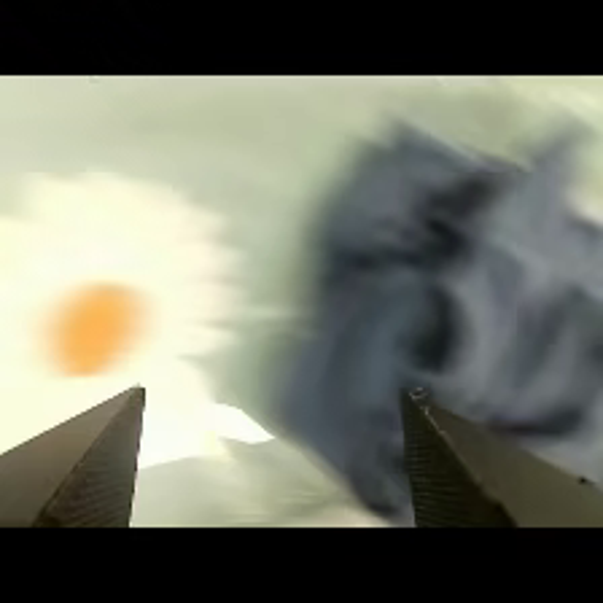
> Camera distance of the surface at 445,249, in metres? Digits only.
0.346
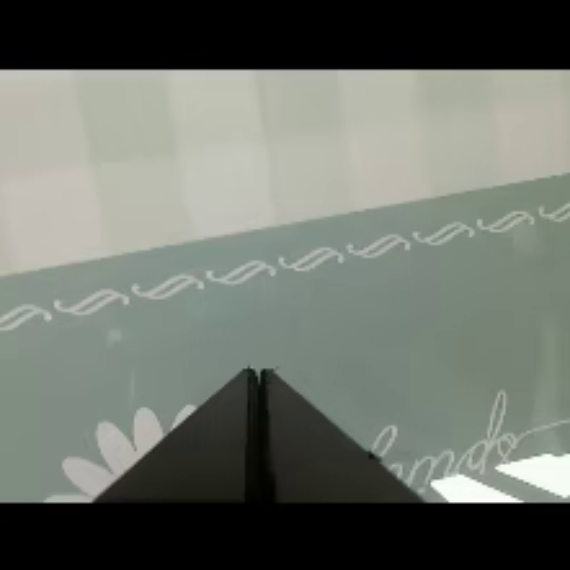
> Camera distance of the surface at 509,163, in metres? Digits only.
0.315
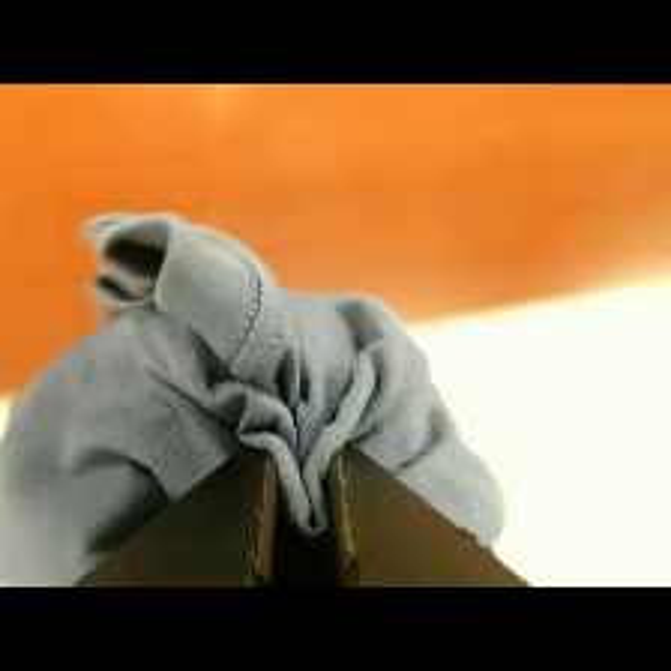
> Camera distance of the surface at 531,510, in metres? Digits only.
0.588
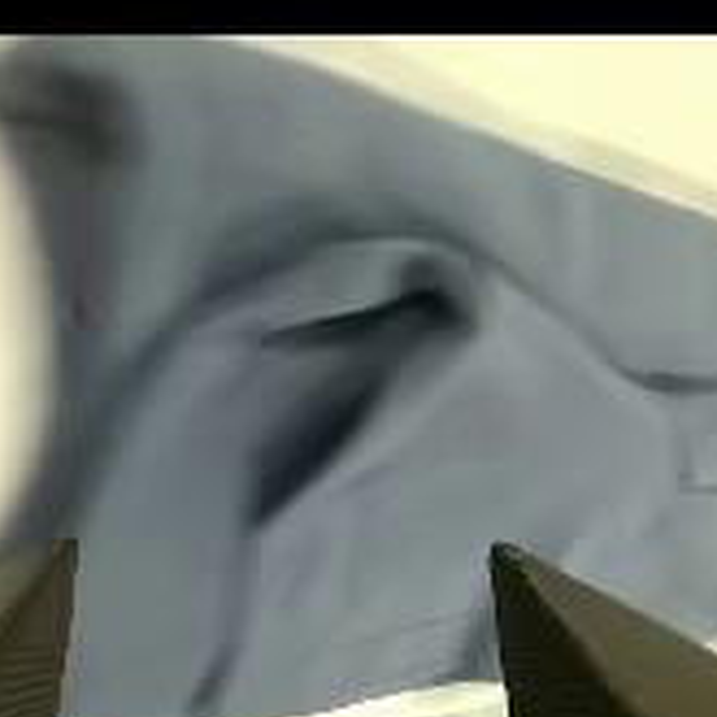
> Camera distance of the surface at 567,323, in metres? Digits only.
0.344
